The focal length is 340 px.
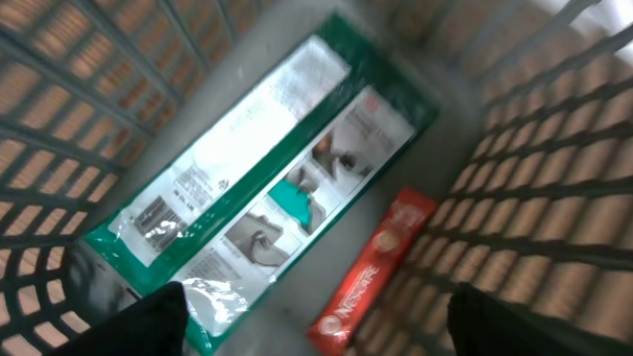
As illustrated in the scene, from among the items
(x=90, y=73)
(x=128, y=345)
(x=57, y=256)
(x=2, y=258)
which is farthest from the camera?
(x=57, y=256)

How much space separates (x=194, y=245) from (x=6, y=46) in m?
0.170

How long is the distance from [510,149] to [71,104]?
11.32 inches

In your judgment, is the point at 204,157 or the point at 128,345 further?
the point at 204,157

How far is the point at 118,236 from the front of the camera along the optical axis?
10.48 inches

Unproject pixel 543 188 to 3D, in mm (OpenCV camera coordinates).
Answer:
(127, 6, 188)

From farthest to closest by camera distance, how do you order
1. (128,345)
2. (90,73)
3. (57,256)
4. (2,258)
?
(57,256) > (2,258) > (90,73) > (128,345)

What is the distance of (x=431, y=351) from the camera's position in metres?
0.185

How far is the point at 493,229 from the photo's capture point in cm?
20.4

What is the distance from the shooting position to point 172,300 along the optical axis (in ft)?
0.295

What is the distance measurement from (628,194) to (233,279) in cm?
24.7

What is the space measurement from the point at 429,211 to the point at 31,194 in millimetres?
285

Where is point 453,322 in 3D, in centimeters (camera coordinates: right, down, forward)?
(3.8, 4.0, 9.4)

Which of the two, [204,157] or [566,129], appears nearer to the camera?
[566,129]

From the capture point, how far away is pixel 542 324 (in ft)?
0.453

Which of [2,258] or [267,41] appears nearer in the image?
[2,258]

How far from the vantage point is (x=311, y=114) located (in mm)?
291

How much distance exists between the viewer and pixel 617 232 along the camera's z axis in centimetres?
13.5

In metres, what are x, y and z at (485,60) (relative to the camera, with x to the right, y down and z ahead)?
(0.132, -0.092, 0.265)

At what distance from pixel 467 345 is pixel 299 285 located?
20.6 centimetres

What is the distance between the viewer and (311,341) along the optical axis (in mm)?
274

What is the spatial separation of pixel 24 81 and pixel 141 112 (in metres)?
0.088

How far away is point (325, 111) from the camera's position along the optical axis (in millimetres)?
293
